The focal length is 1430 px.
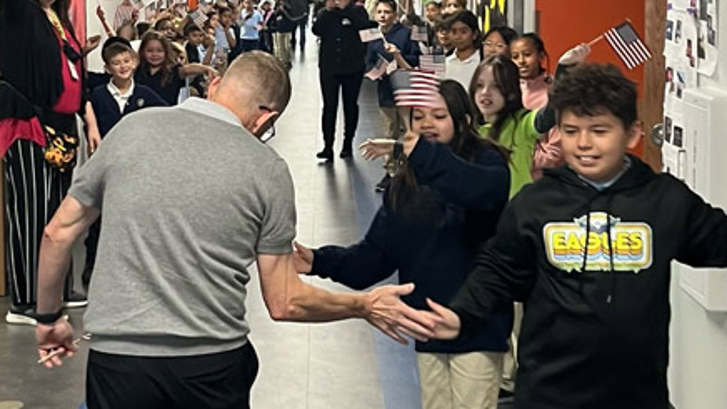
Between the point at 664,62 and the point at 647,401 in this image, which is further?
the point at 664,62

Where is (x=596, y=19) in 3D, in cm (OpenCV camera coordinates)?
(161, -128, 980)

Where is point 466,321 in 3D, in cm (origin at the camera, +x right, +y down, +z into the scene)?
(25, 29, 349)

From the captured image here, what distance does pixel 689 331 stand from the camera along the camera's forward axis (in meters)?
5.39

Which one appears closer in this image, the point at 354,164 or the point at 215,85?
the point at 215,85

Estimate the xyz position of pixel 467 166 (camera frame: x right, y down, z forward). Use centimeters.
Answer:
(30, -11, 407)

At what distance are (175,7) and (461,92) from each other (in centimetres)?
1103

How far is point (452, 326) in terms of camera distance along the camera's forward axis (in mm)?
3482

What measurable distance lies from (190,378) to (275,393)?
109 inches

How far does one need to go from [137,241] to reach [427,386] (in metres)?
1.10

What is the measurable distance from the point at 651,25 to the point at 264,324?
2.79m

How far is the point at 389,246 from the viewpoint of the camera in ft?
13.9

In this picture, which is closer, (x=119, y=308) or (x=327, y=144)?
(x=119, y=308)

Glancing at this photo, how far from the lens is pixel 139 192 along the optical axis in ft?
11.8

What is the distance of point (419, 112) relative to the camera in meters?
4.27

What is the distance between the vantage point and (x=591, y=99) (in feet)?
10.8

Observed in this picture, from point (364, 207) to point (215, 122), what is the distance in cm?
768

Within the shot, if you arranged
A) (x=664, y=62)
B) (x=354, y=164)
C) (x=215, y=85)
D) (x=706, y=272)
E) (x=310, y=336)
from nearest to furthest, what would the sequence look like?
(x=215, y=85), (x=706, y=272), (x=664, y=62), (x=310, y=336), (x=354, y=164)

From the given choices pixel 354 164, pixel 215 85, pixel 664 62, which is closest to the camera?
pixel 215 85

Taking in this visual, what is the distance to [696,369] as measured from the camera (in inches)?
208

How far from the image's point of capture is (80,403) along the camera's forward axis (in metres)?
6.27

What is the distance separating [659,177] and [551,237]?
0.31 meters

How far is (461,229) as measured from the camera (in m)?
4.18
